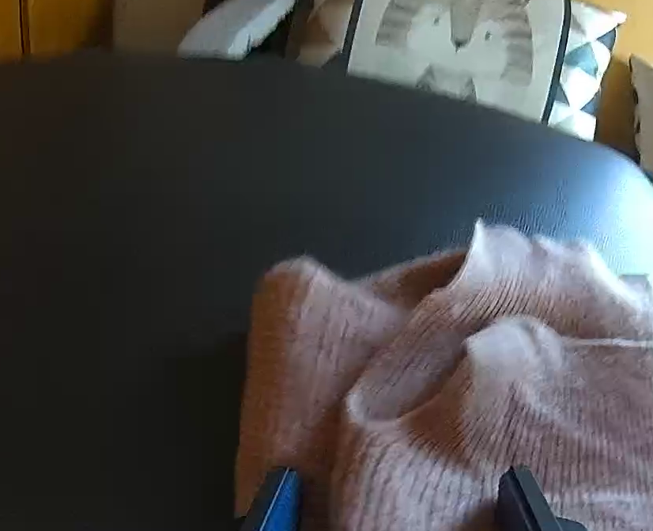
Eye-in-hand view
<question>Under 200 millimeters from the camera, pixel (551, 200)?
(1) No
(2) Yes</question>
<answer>(1) No</answer>
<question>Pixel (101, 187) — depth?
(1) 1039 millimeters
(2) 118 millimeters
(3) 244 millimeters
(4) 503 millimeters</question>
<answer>(3) 244 millimeters</answer>
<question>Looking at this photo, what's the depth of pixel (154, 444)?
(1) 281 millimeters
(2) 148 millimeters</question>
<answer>(2) 148 millimeters</answer>
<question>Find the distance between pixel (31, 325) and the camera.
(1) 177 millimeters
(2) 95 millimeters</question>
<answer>(1) 177 millimeters</answer>
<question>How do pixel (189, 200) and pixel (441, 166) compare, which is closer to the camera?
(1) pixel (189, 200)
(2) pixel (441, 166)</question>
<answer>(1) pixel (189, 200)</answer>
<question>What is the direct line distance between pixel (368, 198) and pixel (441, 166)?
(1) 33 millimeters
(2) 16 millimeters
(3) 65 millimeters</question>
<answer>(3) 65 millimeters</answer>
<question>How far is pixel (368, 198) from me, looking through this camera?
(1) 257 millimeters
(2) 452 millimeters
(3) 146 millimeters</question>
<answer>(1) 257 millimeters</answer>
